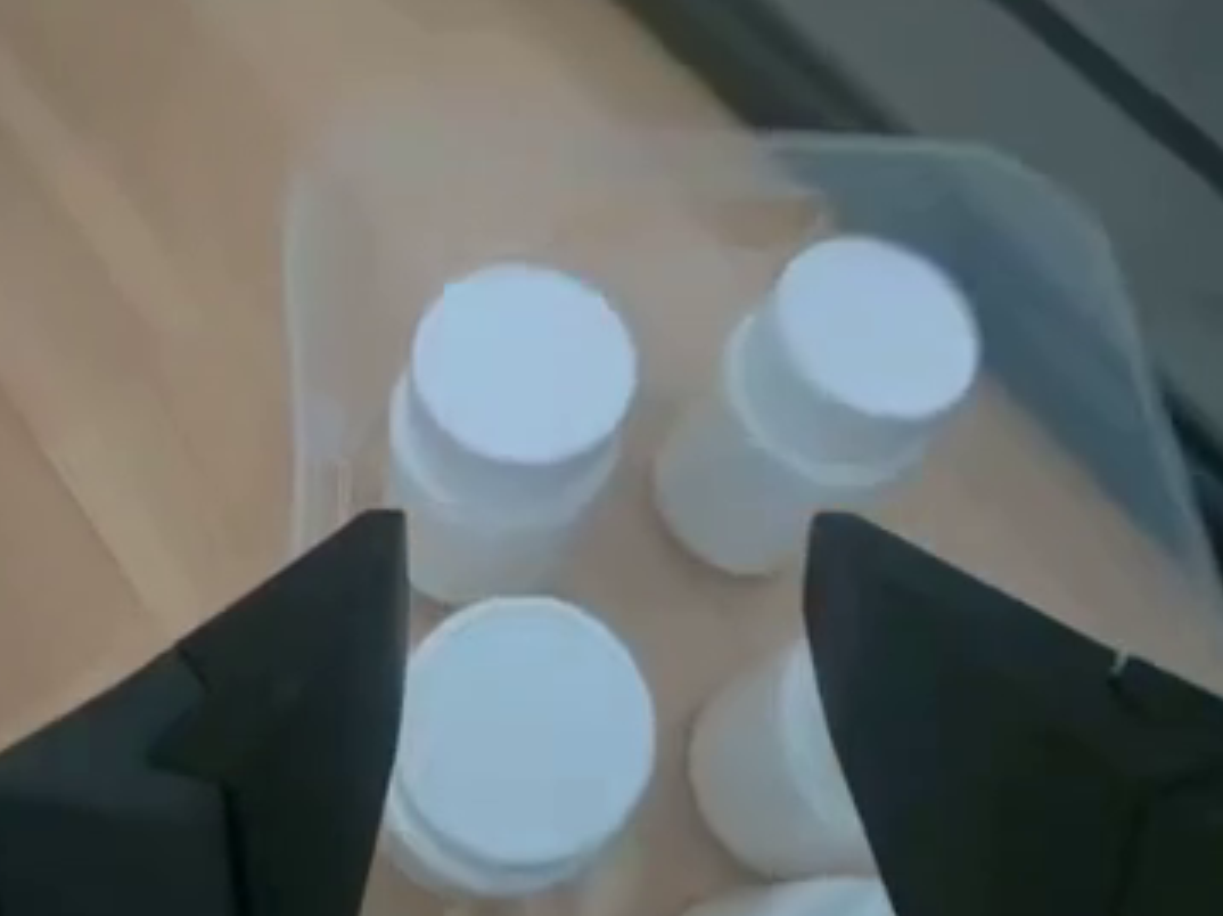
which is deeper the round cap at <524, 719> or the bottle at <852, 353> Answer: bottle
how wide the bottle at <852, 353> is? (Unit: cm) Answer: 3.7
